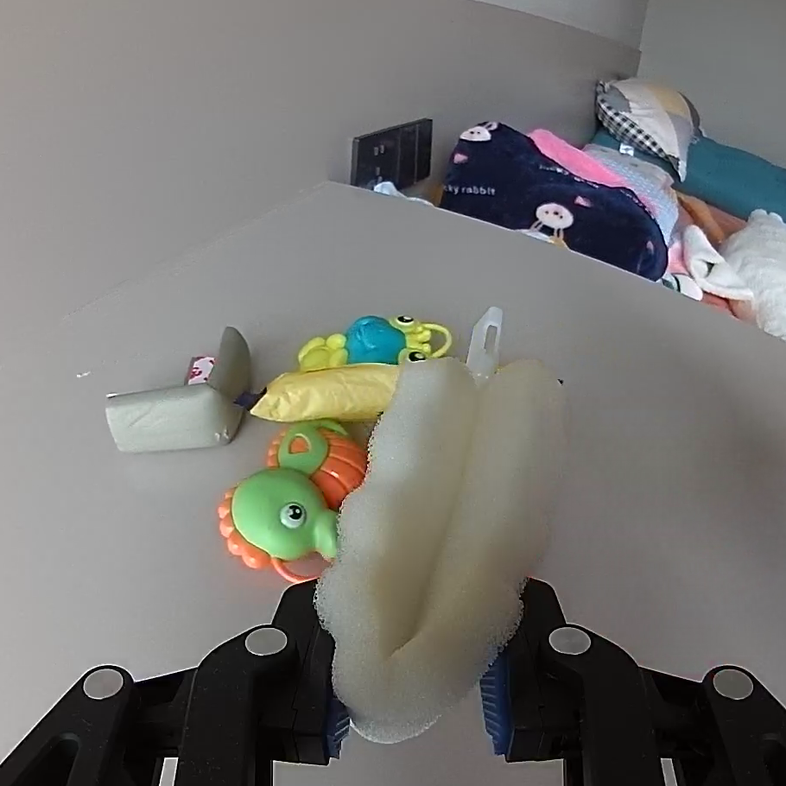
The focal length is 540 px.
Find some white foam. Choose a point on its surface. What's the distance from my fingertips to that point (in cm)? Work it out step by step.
Where the fingertips would meet: pixel (421, 561), depth ~ 13.1 cm
White foam: pixel (445, 528), depth ~ 8.9 cm
Forward = object depth - fingertip depth = 8.9 - 13.1 = -4.2 cm
Right of the fingertips ~ 0.4 cm
Down from the fingertips ~ -1.7 cm
Total distance = sqrt(forward**2 + right**2 + down**2) = sqrt((-4.2)**2 + 0.4**2 + (-1.7)**2) = 4.5 cm
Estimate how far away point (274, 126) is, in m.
0.409
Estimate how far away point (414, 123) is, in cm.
59.9
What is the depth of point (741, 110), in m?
2.060
